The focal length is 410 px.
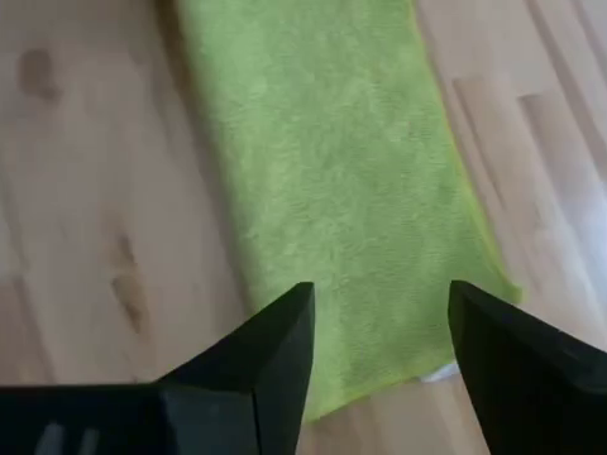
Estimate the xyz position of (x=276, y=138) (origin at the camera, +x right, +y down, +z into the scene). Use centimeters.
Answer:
(-1.5, -5.3, 24.5)

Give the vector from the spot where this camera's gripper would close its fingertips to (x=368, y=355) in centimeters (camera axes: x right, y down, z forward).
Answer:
(1.5, 5.4, 12.1)

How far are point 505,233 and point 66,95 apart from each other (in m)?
0.270

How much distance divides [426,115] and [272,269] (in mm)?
144

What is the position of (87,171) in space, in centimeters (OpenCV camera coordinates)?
(-11.1, -2.9, 22.4)

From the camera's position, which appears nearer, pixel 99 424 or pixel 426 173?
pixel 99 424

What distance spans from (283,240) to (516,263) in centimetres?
15.3

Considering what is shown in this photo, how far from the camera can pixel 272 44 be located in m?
0.256

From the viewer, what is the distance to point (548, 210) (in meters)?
0.268

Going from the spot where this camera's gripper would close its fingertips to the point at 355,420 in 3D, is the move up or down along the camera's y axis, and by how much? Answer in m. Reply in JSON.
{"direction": "down", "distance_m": 0.086}

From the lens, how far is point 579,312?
25.7 centimetres

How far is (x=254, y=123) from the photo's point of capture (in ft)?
0.802

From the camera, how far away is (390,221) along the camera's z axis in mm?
247

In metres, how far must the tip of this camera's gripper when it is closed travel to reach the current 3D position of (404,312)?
0.138

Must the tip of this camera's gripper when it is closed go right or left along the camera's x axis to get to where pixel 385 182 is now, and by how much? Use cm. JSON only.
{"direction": "right", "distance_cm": 2.9}

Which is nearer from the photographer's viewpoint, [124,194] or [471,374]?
[471,374]

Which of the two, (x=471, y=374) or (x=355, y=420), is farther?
(x=355, y=420)

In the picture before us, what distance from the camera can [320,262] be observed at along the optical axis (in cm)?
23.5

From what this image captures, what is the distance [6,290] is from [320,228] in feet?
0.509

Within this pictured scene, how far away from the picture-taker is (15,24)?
233mm

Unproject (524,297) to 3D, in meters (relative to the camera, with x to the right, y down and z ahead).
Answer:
(0.143, 0.046, 0.252)

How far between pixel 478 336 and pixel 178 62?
22.7 centimetres

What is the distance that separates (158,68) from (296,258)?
5.23 inches

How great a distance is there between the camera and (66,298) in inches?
8.29

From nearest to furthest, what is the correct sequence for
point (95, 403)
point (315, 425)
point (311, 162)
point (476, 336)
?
point (95, 403) → point (476, 336) → point (315, 425) → point (311, 162)

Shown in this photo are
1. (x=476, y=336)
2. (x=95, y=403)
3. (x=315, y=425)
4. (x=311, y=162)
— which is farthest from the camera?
(x=311, y=162)

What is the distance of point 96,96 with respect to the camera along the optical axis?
23.3 cm
